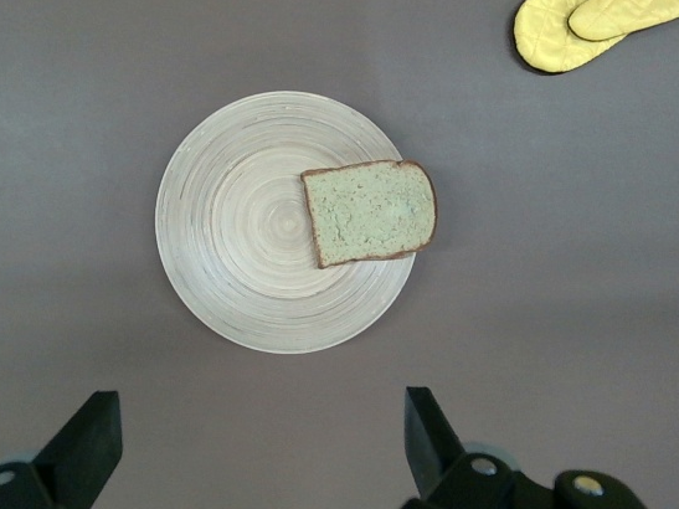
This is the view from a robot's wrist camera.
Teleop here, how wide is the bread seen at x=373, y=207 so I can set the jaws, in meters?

0.14 meters

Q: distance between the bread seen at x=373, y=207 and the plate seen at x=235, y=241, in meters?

0.17 meters

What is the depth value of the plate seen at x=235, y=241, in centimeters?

58 centimeters

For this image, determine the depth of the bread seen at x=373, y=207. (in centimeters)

54 centimeters

